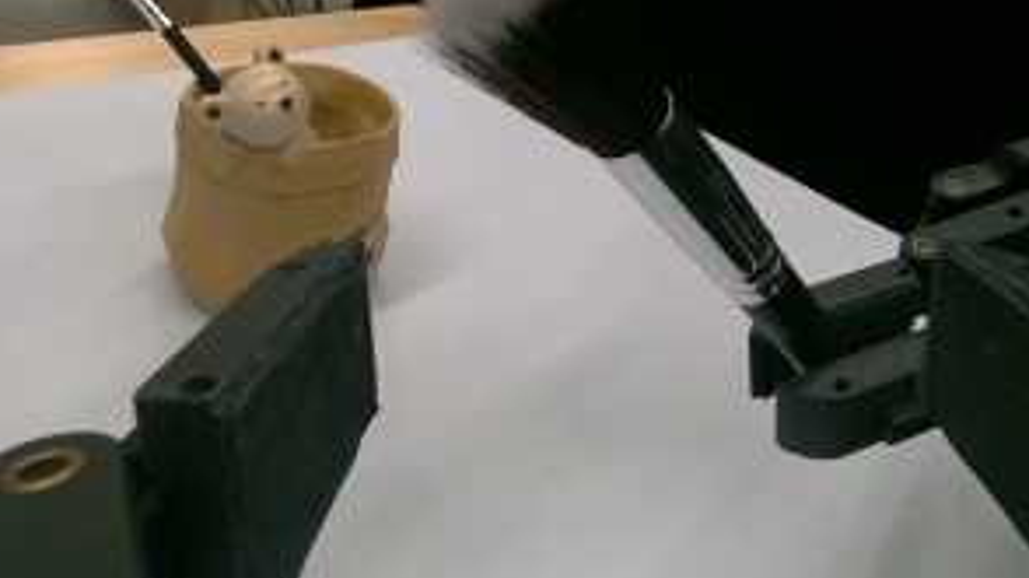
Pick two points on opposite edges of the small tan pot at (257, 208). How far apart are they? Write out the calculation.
True size ~ 7.5 cm
Opposite edges: (173, 187), (386, 187)
Size in pixels = 386 - 173 = 213 px
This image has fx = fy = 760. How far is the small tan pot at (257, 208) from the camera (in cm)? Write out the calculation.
Depth = focal length * true size / size in pixels = 760 * 7.5 / 213 = 26.8 cm
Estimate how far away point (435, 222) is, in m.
0.377
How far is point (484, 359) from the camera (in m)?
0.307
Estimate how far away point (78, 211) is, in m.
0.316
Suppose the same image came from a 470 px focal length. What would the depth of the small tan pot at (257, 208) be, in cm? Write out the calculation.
Depth = focal length * true size / size in pixels = 470 * 7.5 / 213 = 16.5 cm
